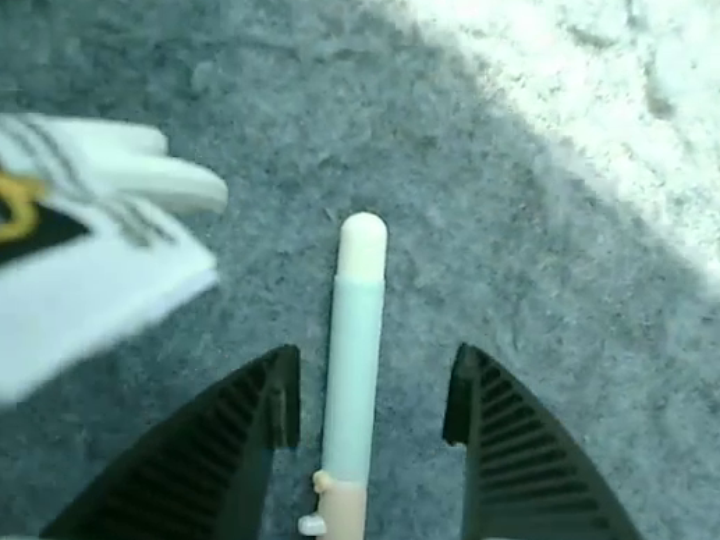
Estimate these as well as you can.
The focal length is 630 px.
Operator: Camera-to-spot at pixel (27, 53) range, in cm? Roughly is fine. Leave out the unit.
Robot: 14
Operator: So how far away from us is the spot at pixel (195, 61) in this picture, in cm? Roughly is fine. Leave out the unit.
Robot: 14
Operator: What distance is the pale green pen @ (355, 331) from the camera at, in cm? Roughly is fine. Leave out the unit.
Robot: 15
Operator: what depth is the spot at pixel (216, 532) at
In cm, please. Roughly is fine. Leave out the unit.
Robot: 8
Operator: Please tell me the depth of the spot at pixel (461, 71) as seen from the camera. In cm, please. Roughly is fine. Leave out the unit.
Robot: 14
